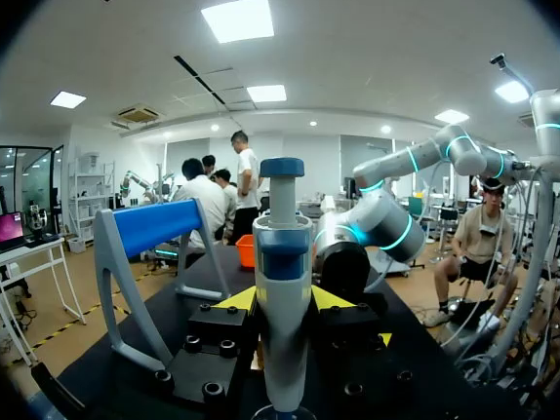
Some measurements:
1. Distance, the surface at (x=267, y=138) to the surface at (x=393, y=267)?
4.52 metres
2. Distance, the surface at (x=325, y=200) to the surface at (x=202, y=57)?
2.40 metres
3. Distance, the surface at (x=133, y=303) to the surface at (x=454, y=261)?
1.88 metres
